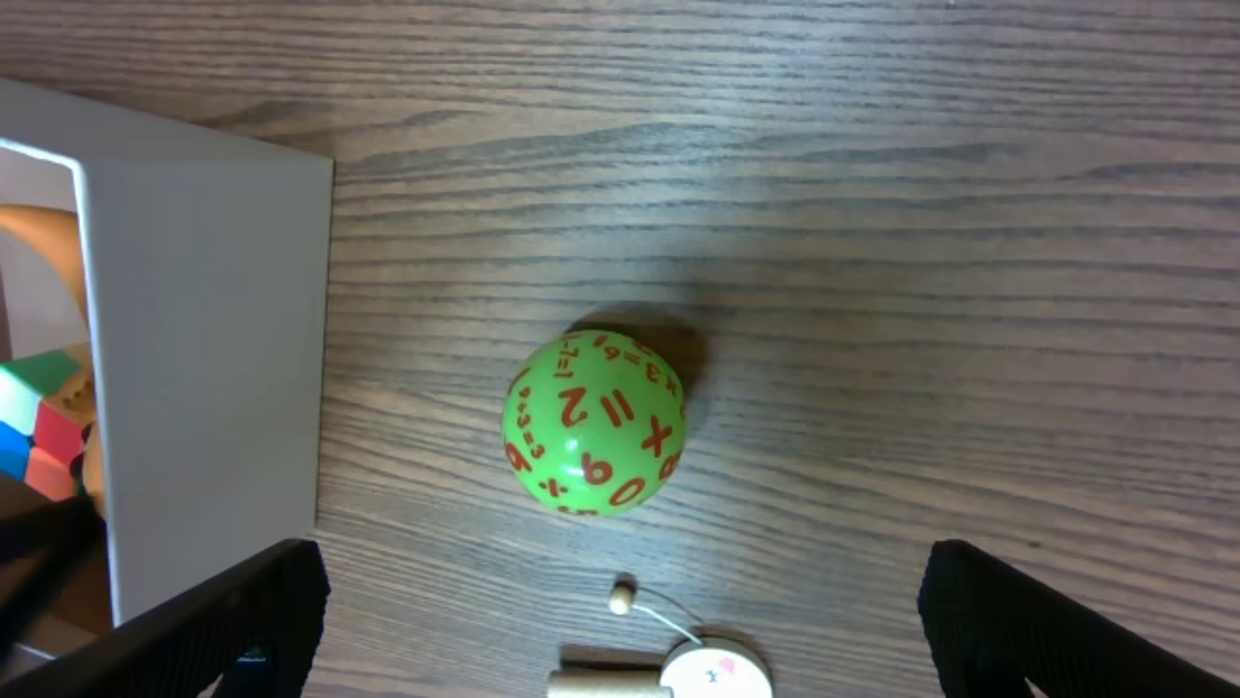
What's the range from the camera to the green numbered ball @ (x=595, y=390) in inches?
~7.8 inches

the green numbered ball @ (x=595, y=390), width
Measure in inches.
~2.4 inches

